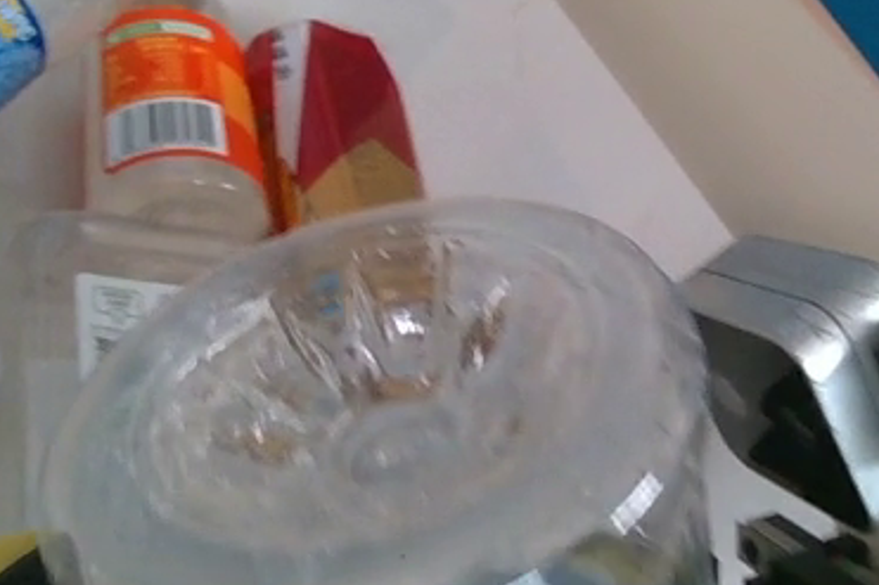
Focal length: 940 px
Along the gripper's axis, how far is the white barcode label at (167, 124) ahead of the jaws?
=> 21.5 cm
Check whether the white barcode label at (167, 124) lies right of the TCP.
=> no
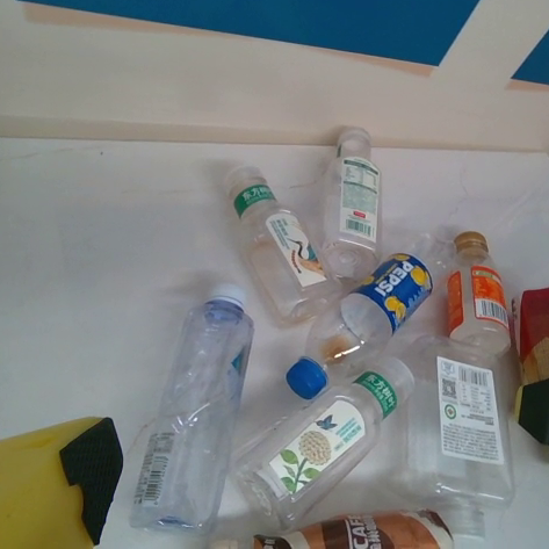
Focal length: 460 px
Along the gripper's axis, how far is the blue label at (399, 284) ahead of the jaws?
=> 30.4 cm
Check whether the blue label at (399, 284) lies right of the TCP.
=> yes
